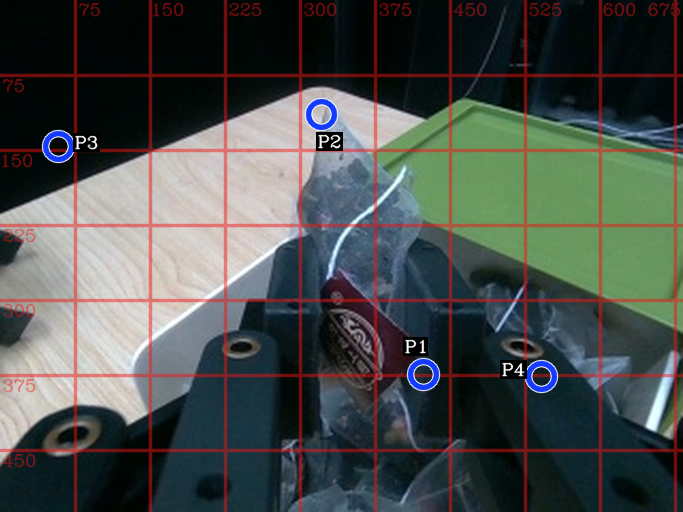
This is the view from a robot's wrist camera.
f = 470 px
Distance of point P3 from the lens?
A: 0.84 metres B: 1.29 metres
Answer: A: 0.84 metres
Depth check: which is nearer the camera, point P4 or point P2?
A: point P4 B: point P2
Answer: A: point P4
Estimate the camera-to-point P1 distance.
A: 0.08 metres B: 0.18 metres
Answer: A: 0.08 metres
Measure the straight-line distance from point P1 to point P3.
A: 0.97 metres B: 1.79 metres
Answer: A: 0.97 metres
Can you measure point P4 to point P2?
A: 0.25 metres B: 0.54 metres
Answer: B: 0.54 metres
